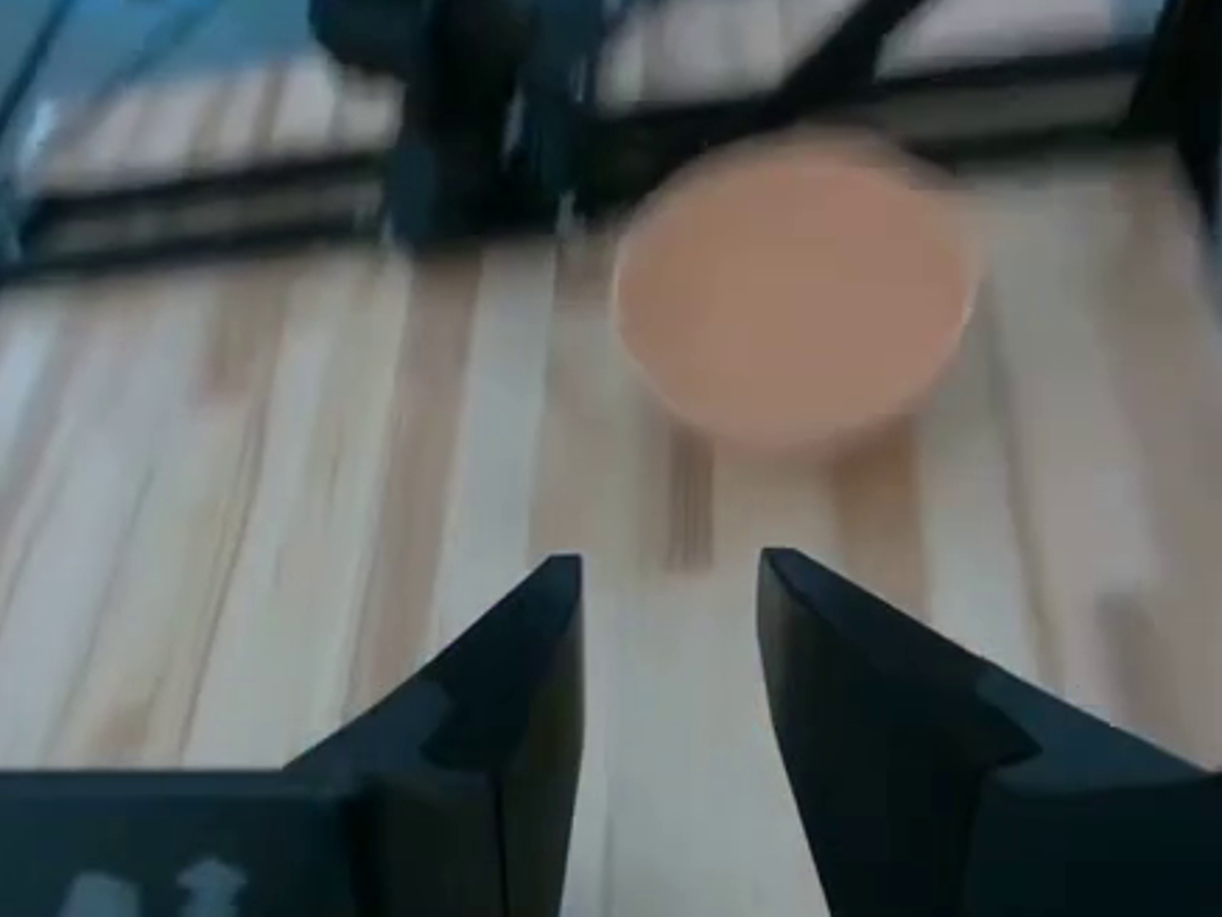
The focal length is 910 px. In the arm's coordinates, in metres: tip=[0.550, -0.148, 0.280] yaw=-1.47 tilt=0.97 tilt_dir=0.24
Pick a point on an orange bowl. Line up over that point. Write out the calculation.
Orange bowl: at (792, 294)
Where the gripper would land: (764, 907)
Gap right in the image ≈ 0.043 m
Gap up in the image ≈ 0.240 m
Image right, in the arm's axes = (cos(yaw), sin(yaw)) = (cos(-1.47), sin(-1.47)) = (0.101, -0.995)
Image up, in the arm's axes = (-sin(yaw), cos(yaw)) = (0.995, 0.101)
Move = gap right × image right + gap up × image up = 0.043 × (0.101, -0.995) + 0.240 × (0.995, 0.101) = (0.243, -0.019) m
Target = tip + move = (0.550, -0.148) + (0.243, -0.019) = (0.793, -0.167) m
Distance to move = √(0.243² + (-0.019)²) = 0.244 m
Lined up before the move (within 0.02 m)? 0.244 ≥ 0.02, so no
